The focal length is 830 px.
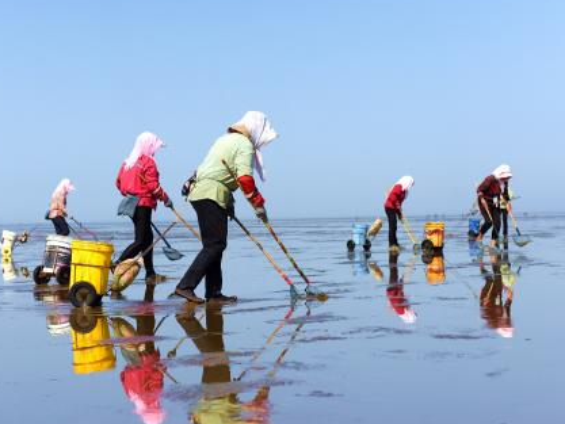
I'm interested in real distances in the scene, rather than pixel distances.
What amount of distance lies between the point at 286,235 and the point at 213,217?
36058 mm

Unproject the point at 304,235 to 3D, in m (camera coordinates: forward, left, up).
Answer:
(43.78, -1.14, -1.21)

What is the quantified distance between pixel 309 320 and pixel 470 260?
30.6 feet

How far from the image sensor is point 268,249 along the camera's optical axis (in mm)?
27228

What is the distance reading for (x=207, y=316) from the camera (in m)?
8.65

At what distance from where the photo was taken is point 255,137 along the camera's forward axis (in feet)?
32.3

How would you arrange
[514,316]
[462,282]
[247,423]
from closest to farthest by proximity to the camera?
[247,423], [514,316], [462,282]

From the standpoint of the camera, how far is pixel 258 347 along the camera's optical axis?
21.6ft

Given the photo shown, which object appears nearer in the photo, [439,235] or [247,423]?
[247,423]

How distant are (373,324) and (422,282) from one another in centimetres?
451

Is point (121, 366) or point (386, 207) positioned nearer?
point (121, 366)

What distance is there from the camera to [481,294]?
396 inches

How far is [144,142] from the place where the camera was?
1235cm

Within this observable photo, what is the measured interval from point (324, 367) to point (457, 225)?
171ft

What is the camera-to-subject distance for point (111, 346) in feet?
22.4

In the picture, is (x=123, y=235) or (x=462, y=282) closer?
(x=462, y=282)

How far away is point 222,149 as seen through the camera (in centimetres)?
957

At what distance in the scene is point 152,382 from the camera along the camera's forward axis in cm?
530

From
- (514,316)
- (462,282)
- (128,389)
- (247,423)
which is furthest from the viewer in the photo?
(462,282)

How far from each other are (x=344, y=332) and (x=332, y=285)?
4.90m

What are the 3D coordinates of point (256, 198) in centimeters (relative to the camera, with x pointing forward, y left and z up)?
(938, 29, 15)

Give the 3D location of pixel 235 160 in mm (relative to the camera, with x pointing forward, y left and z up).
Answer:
(9516, 544, 591)

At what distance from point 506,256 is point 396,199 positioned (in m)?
3.47
